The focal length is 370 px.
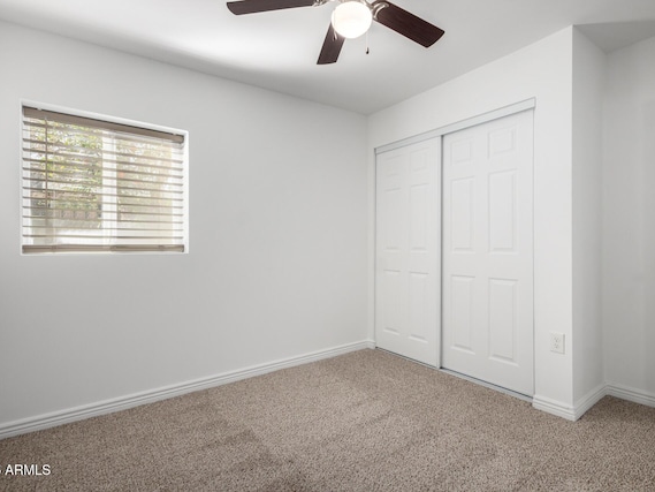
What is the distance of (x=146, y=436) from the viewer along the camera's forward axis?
210 cm

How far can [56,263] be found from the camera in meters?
2.25

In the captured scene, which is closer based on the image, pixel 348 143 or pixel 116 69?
pixel 116 69

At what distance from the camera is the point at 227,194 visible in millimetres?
2868

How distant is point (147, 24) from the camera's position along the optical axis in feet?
7.09

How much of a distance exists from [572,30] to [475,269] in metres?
1.62

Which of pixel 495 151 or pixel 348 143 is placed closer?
pixel 495 151

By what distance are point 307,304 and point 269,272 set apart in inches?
19.0

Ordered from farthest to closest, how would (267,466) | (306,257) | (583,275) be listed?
(306,257)
(583,275)
(267,466)

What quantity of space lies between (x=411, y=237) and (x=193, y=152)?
1.92 m

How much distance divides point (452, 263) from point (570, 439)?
138 cm

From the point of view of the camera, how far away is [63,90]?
2.27m

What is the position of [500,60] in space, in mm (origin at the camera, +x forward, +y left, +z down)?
(2548, -1209, -1296)

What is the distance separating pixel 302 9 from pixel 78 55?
143 cm

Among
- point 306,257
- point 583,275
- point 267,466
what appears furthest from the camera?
point 306,257

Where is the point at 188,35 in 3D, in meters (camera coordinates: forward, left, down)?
(2.26, 0.84, -1.28)

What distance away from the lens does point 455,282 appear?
2951mm

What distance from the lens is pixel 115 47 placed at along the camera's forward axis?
2.41 meters

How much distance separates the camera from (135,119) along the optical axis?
2.49 metres

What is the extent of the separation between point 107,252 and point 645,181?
11.5 feet

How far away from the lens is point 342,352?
11.5 feet

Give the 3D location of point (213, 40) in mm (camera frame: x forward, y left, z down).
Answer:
(2327, 710, -1281)

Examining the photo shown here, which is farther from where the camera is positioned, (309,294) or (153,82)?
(309,294)
